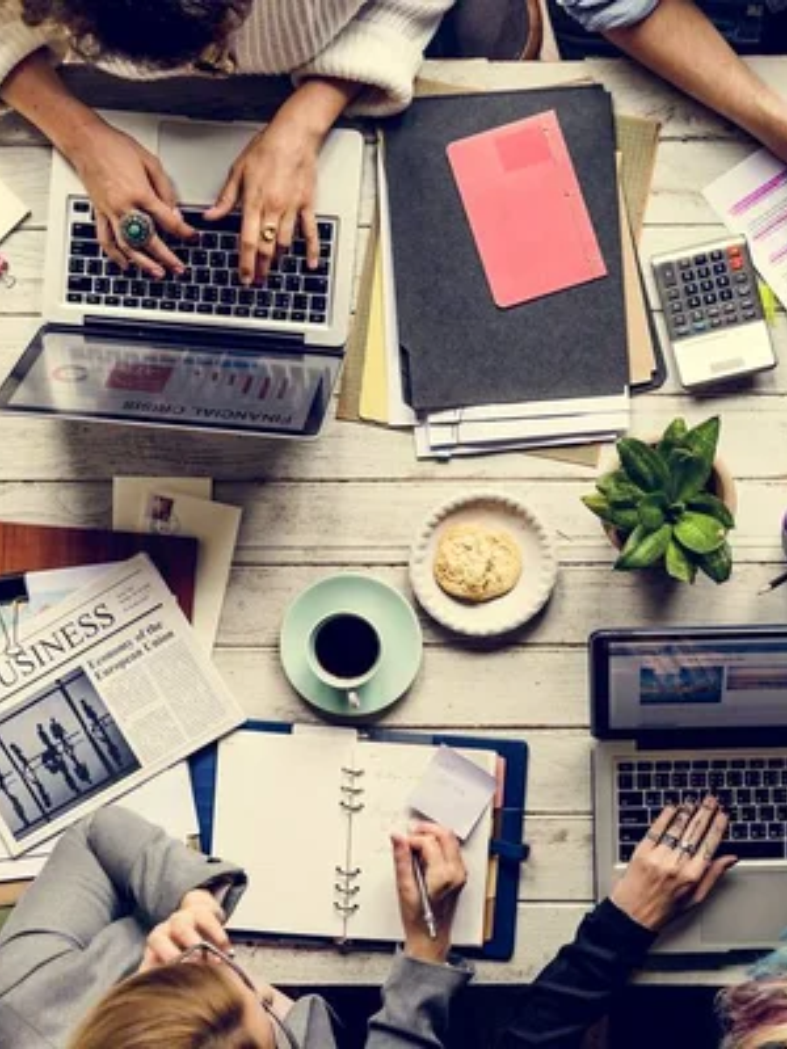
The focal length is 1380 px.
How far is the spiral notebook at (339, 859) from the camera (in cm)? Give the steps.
Endpoints: (212, 837), (490, 837)
Physical size ≈ 31.1 cm
Size in the image = 490 - 212 = 278 px
Depth = focal length · physical size / size in the image = 1380 · 31.1 / 278 = 154.4 cm
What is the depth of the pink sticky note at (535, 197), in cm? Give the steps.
Endpoints: (497, 127), (552, 295)
Physical size ≈ 20.1 cm
Size in the image = √((552 - 497)² + (295 - 127)²) = 177 px
Depth = focal length · physical size / size in the image = 1380 · 20.1 / 177 = 156.7 cm
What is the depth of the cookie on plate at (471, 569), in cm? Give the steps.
Endpoints: (432, 564), (522, 564)
Physical size ≈ 10.1 cm
Size in the image = 522 - 432 = 90 px
Depth = focal length · physical size / size in the image = 1380 · 10.1 / 90 = 154.9 cm
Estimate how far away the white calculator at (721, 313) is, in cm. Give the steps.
Endpoints: (695, 247), (729, 382)
Physical size ≈ 15.6 cm
Size in the image = √((729 - 695)² + (382 - 247)²) = 139 px
Depth = focal length · physical size / size in the image = 1380 · 15.6 / 139 = 154.9 cm
